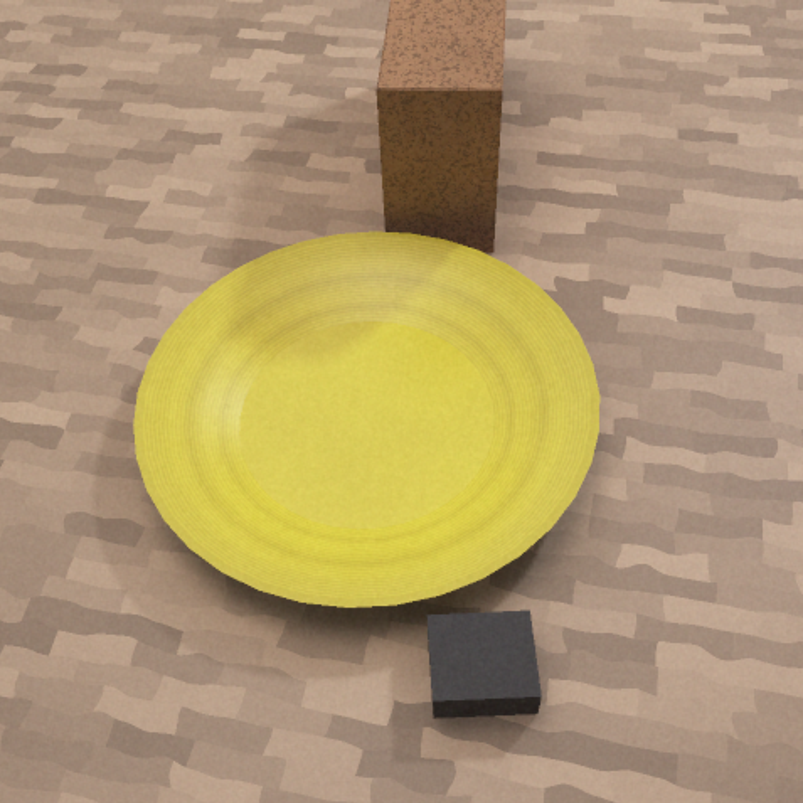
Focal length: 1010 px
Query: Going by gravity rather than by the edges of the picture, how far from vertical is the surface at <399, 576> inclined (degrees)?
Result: 67°
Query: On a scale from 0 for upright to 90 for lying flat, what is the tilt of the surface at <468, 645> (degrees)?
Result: 90°
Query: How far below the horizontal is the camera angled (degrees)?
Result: 53°
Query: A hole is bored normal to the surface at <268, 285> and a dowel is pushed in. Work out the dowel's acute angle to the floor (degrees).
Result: 67°
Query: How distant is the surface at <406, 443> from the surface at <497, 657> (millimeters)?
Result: 101 mm
